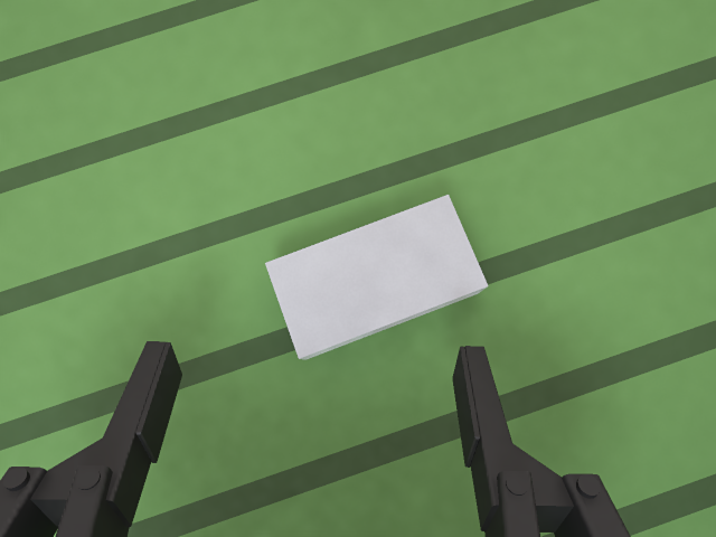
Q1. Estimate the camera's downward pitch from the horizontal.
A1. 79°.

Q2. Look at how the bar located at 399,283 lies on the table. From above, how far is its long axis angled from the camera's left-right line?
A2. 21°.

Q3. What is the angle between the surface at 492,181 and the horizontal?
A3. 0°.

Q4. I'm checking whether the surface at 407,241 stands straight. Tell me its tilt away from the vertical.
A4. 90°.

